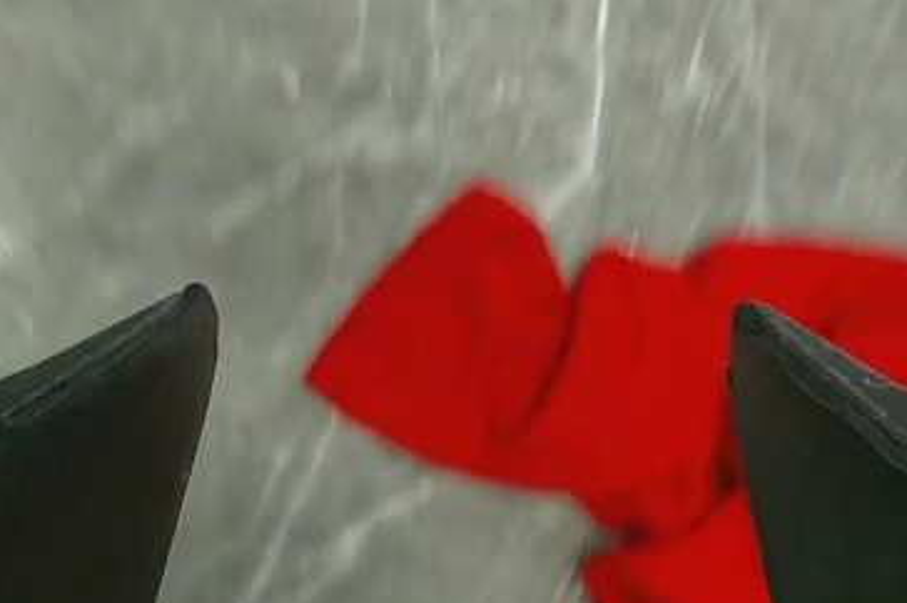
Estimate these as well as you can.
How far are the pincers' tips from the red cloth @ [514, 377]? approx. 264 millimeters
